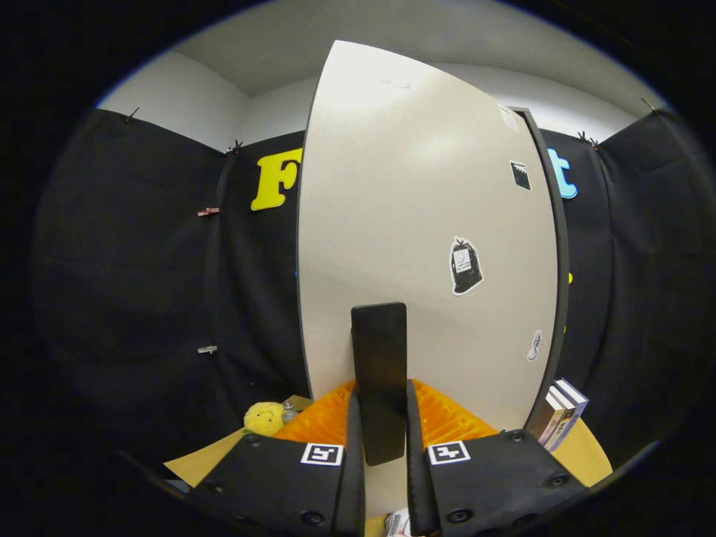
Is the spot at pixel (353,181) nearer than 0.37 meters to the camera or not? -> yes
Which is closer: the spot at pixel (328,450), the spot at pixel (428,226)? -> spot at pixel (328,450)
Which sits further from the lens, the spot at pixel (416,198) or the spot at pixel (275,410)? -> spot at pixel (275,410)
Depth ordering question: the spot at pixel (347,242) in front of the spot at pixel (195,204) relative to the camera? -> yes
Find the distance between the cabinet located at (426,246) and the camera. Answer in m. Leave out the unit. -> 0.165
